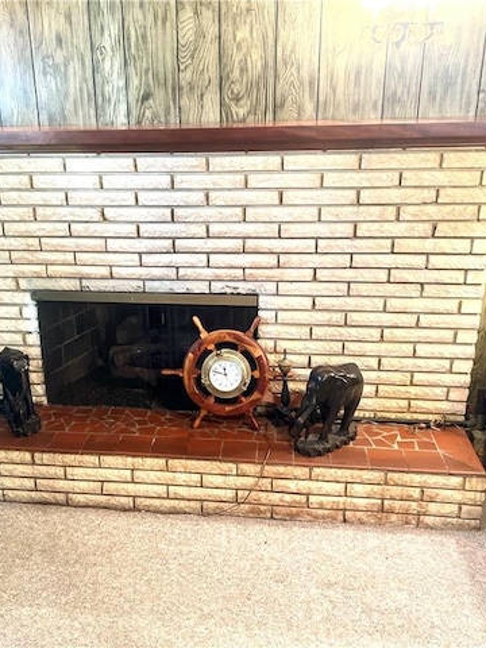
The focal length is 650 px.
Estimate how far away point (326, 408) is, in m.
2.455
